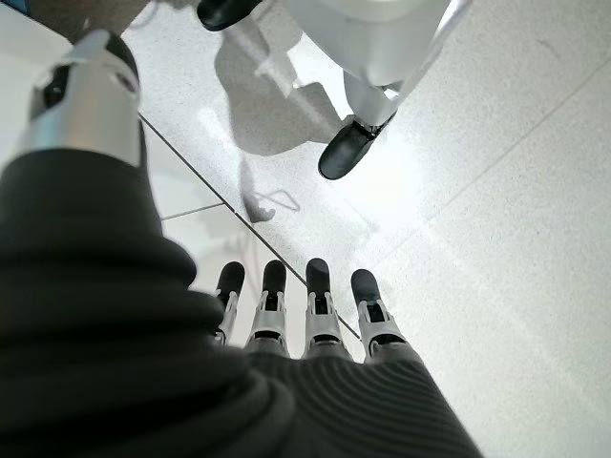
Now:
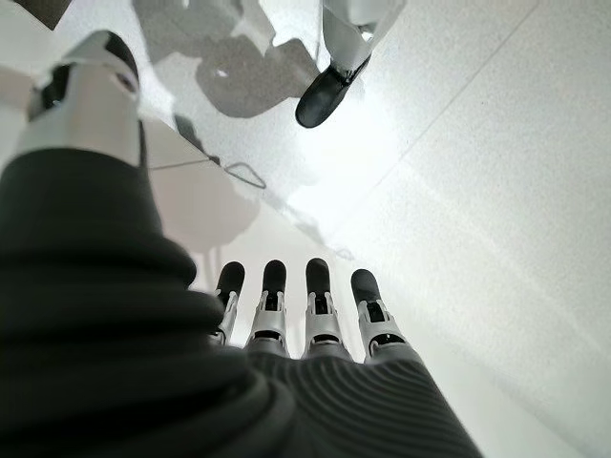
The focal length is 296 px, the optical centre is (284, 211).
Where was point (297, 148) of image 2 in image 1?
[316, 199]
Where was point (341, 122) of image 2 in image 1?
[364, 178]
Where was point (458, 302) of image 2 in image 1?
[481, 393]
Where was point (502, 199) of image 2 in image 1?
[538, 282]
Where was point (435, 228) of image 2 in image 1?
[460, 303]
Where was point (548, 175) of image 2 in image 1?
[591, 260]
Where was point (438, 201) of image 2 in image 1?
[465, 274]
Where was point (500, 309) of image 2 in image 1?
[529, 407]
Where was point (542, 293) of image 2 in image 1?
[578, 394]
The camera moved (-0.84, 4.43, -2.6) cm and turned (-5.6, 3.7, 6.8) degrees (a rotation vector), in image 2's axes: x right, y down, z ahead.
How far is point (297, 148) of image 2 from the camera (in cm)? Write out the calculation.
In image 1: (316, 199)
Lens distortion: small
With the camera's turn undone = (316, 199) rotated by (5.6, -3.7, -6.8) degrees = (294, 167)
Shift in y = 167 - 148 = 19 px
Pixels from centre = 167 - 211 = -44 px
Depth = (focal length * move down - pixels from centre * move ahead) / shift = (296 * 4.43 - (-44) * (-2.6)) / 19 = (1311.28 - 114.4) / 19 = 1196.88 / 19 = 63.0 cm
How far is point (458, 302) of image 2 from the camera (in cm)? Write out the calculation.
In image 1: (481, 393)
Lens distortion: too large to triangulate
Depth ≈ 66.6 cm
